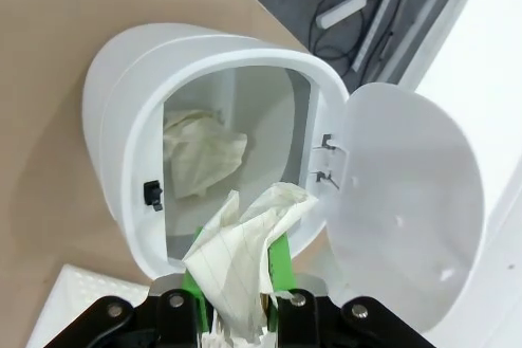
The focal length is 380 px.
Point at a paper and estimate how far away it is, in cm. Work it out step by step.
Location: (203, 151)
Edge pixels: (205, 111), (205, 190)
Span in pixels = 190 − 111 = 79 px
Real span ≈ 6.3 cm
Depth = focal length × real span ÷ span in pixels = 380 × 6.3 ÷ 79 = 30.3 cm
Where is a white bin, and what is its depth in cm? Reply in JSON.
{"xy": [387, 162], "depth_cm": 17.2}
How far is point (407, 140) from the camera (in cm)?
15.7
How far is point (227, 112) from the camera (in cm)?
29.8
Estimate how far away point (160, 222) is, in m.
0.178
